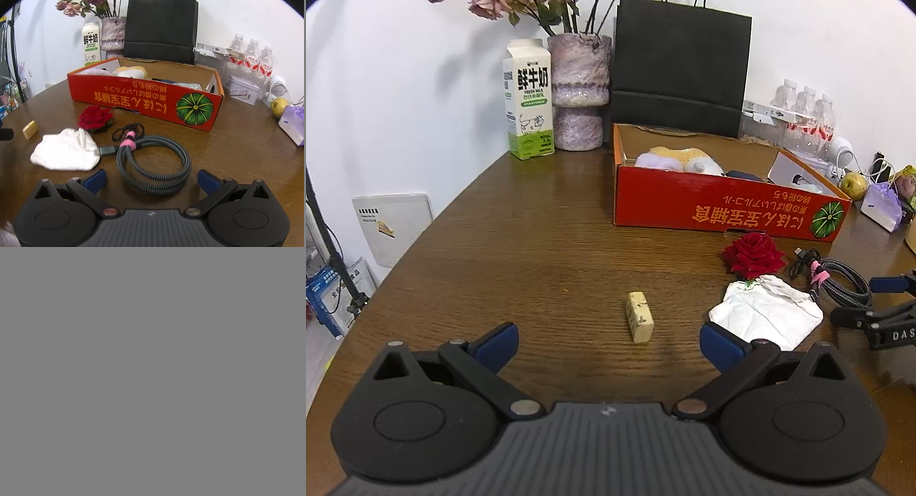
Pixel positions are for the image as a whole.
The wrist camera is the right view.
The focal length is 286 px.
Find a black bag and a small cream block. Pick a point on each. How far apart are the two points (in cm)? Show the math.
Black bag: pixel (682, 69), depth ≈ 43.9 cm
Small cream block: pixel (640, 322), depth ≈ 18.5 cm
Offset in the image plane ≈ 40.7 cm
Depth offset = 43.9 − 18.5 = 25.4 cm
Total distance = √(offset in the image plane² + depth offset²) = √(40.7² + 25.4²) = 48.0 cm
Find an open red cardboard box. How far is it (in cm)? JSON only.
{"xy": [725, 208], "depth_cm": 29.8}
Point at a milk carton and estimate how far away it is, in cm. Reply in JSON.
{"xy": [529, 101], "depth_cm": 44.7}
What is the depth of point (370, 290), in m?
0.986
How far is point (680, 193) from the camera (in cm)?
28.9
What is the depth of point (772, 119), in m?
0.463
